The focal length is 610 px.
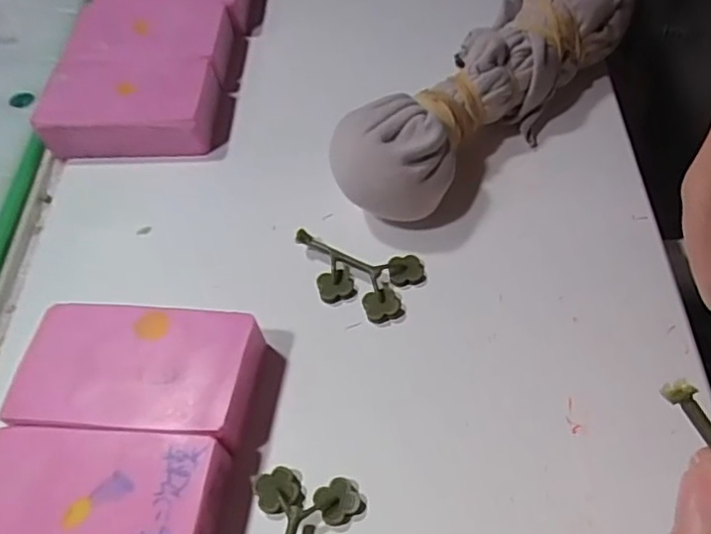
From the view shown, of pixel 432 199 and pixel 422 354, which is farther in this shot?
pixel 432 199

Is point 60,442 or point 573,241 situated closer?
point 60,442

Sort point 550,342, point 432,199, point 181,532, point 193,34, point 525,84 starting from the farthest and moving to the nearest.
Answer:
point 193,34, point 525,84, point 432,199, point 550,342, point 181,532

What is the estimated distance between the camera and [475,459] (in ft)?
0.628

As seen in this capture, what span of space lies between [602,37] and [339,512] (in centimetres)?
23.9

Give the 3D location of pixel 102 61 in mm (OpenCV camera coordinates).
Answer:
(-110, -90, 316)

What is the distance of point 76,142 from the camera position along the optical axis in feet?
0.976

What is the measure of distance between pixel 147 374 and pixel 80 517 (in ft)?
0.152

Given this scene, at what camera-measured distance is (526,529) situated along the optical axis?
0.575 ft

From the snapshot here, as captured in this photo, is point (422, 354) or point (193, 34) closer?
point (422, 354)

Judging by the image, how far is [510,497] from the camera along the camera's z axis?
18.2 cm

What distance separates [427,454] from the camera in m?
0.196

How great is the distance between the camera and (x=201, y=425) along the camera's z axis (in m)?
0.193

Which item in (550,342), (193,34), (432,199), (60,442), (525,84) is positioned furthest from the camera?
(193,34)

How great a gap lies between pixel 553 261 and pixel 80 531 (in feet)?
0.610

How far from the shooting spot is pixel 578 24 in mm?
275

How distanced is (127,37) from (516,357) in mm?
240

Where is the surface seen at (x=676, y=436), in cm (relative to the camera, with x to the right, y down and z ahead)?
(10.9, 5.7, 18.5)

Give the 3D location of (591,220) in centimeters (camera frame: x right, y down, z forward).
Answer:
(10.1, -2.0, 25.0)

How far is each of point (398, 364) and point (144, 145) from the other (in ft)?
0.511

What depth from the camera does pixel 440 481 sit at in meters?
0.189

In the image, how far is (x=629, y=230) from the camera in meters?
0.244

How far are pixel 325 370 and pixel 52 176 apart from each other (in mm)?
162
